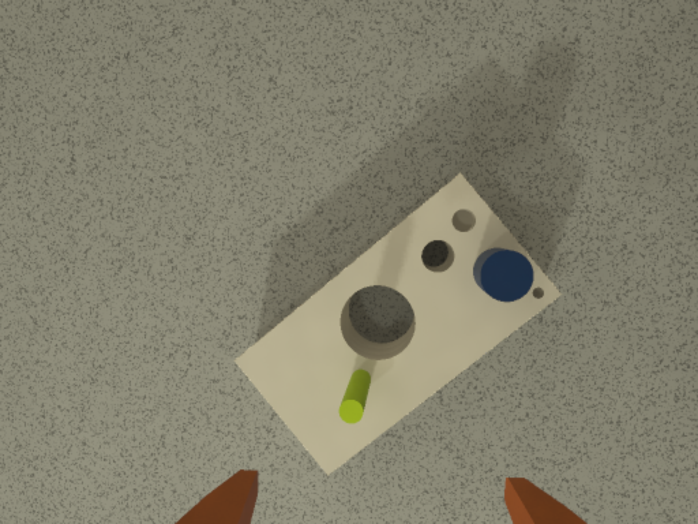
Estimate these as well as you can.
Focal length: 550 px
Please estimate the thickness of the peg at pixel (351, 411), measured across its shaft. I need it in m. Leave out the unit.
0.014
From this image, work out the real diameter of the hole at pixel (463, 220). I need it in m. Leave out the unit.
0.016
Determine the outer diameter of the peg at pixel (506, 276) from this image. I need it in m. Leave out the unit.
0.032
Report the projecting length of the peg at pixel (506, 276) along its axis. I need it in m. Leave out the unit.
0.038
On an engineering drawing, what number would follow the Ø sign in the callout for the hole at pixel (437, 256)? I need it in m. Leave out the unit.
0.022
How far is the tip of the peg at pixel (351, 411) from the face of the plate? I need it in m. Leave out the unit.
0.069
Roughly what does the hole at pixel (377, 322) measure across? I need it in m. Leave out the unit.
0.053
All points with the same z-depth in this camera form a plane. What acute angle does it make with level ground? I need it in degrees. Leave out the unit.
7
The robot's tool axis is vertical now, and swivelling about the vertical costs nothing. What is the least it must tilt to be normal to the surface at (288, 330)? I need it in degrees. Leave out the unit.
0
